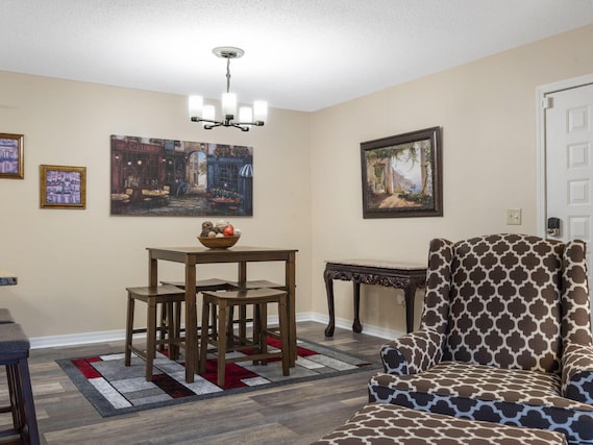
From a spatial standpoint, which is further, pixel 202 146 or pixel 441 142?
pixel 202 146

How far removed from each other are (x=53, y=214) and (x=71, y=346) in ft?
3.73

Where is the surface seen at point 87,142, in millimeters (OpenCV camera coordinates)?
(-1842, -705, 4816)

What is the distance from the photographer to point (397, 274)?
432 centimetres

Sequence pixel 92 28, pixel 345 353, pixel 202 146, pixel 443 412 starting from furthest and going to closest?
pixel 202 146
pixel 345 353
pixel 92 28
pixel 443 412

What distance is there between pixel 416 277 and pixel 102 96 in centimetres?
315

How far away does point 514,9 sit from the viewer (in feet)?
10.8

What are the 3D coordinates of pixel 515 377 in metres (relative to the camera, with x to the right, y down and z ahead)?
(0.85, 0.61, 2.15)

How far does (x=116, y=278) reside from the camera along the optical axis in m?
4.97

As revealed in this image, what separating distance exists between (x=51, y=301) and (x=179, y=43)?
2.45m

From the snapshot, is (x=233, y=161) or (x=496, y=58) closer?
(x=496, y=58)

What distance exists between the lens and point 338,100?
556 centimetres

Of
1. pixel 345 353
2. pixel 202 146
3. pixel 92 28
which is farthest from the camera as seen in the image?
pixel 202 146

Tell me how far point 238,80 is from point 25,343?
330 cm

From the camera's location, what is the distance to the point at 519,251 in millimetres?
2544

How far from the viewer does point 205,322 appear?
365cm

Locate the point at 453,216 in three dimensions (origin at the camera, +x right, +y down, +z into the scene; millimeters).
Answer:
(1269, -50, 4445)

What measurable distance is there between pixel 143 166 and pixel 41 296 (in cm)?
143

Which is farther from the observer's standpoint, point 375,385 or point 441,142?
point 441,142

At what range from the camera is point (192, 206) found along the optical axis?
5.32m

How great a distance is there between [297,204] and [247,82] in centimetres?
160

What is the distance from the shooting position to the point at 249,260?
3636mm

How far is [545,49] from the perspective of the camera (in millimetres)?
3794
